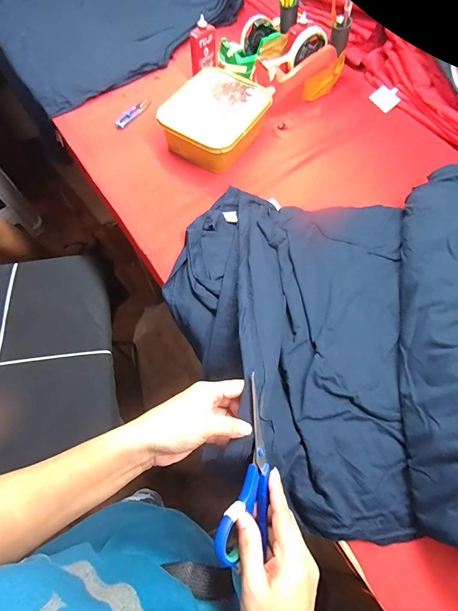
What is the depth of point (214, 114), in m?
0.59
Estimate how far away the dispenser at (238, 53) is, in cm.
70.7
